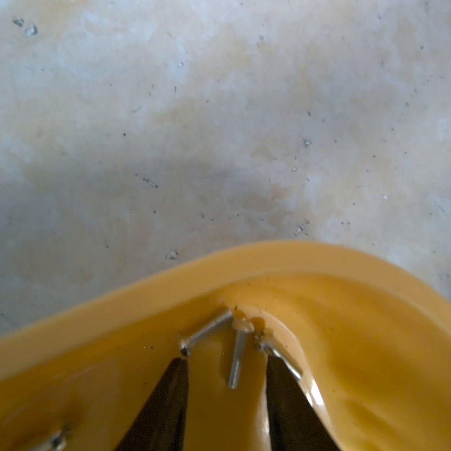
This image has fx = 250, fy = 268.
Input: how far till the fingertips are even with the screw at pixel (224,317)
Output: Approx. 0.4 in.
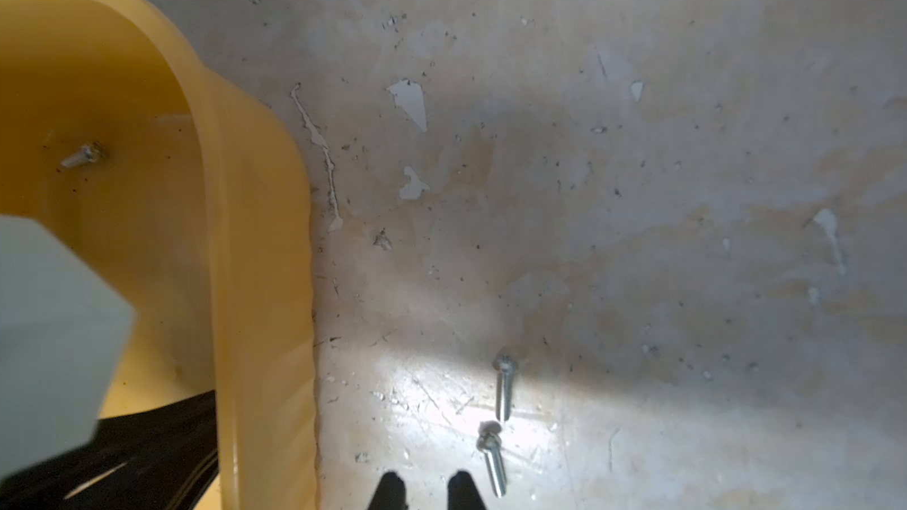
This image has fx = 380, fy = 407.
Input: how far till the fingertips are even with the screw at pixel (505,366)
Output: Approx. 2.1 in.
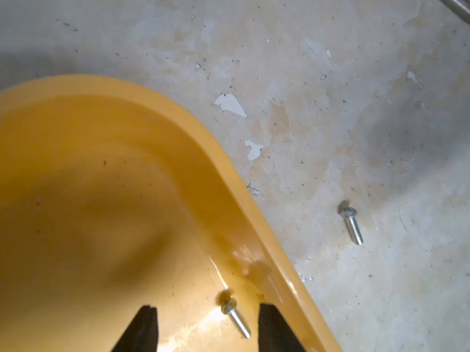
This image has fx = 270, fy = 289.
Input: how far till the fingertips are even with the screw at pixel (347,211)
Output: Approx. 2.9 in.
